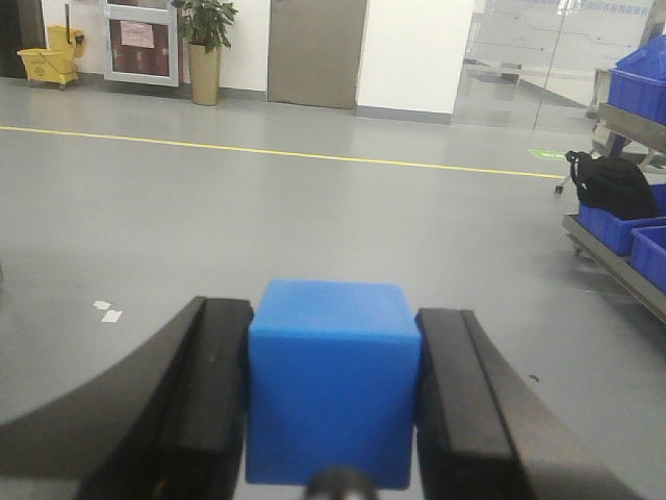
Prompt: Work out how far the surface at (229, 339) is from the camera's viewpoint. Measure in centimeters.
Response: 10.0 cm

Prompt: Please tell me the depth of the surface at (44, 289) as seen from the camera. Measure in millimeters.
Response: 1818 mm

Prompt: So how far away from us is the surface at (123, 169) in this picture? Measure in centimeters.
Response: 296.3 cm

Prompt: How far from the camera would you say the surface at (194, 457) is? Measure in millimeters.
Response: 78 mm

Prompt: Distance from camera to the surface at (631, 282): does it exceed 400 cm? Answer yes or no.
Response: no

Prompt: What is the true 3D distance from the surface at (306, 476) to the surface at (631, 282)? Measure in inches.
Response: 85.1 in

